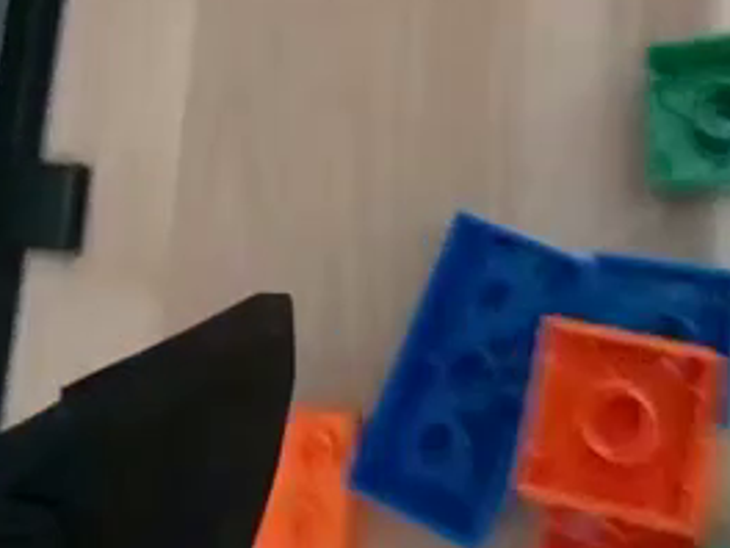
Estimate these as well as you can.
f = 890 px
Determine the physical width of the small orange studded plastic brick at (623, 413). [centimeters] A rough figure will do. Reply in plain English. Width-wise, the small orange studded plastic brick at (623, 413) comes in at 3 centimetres.
What distance is the blue block at (432, 463) from the camera at? [centimeters] A rough figure will do. Reply in plain English. In camera coordinates, the blue block at (432, 463) has a depth of 19 centimetres.
i need the depth for the small orange studded plastic brick at (623, 413)
[centimeters] A rough figure will do. Reply in plain English. From the lens, the small orange studded plastic brick at (623, 413) is about 17 centimetres away.
What's the 3D distance the small orange studded plastic brick at (623, 413) to the blue block at (432, 463)? [centimeters] A rough figure will do. Reply in plain English. From the small orange studded plastic brick at (623, 413) to the blue block at (432, 463) it is 5 centimetres.
